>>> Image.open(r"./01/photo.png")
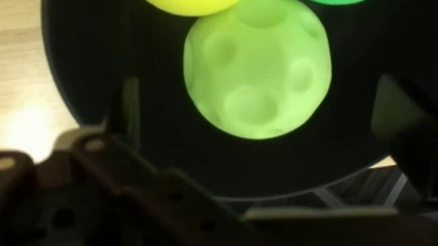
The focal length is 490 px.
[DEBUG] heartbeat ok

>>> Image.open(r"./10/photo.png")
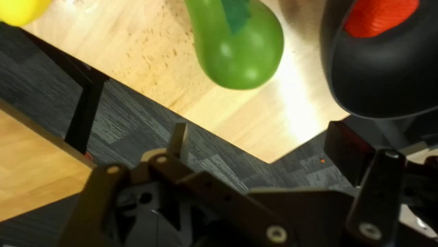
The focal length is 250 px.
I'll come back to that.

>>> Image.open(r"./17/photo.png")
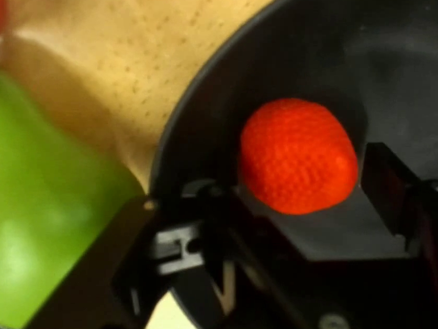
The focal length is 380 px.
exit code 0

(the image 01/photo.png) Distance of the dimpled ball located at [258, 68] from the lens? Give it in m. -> 0.190 meters
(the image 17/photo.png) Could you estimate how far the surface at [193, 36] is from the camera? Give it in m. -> 0.146 meters
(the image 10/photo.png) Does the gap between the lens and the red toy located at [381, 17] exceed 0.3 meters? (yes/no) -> no
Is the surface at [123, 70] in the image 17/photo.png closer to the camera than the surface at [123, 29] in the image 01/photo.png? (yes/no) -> yes
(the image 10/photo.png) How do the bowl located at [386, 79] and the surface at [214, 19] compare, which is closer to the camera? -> the surface at [214, 19]
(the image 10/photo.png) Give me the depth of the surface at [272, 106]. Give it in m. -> 0.288 meters
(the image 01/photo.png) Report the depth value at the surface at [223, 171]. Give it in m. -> 0.229 meters
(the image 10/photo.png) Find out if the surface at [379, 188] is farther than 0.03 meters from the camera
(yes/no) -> yes
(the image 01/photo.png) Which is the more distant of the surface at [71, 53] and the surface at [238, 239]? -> the surface at [71, 53]
